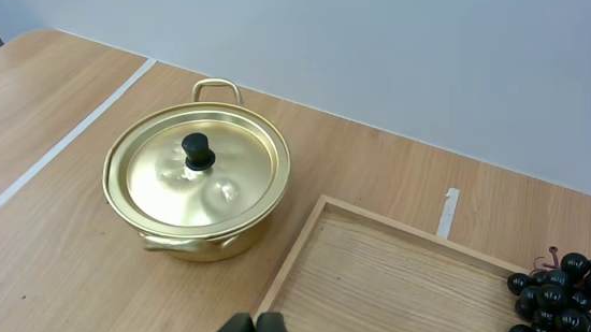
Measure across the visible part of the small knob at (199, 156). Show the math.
Physical size ≈ 3.3 cm
Edges: (194, 133), (202, 170)
Size in the image = sqrt((202 - 194)^2 + (170 - 133)^2) = 38 px
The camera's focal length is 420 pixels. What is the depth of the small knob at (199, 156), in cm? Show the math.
Distance from the camera = focal length * physical size / size in the image = 420 * 3.3 / 38 = 36.5 cm
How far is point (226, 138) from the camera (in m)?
0.410
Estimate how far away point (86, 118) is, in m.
0.525
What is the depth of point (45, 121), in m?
0.518
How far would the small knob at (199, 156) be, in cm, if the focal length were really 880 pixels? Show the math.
Distance from the camera = focal length * physical size / size in the image = 880 * 3.3 / 38 = 76.4 cm
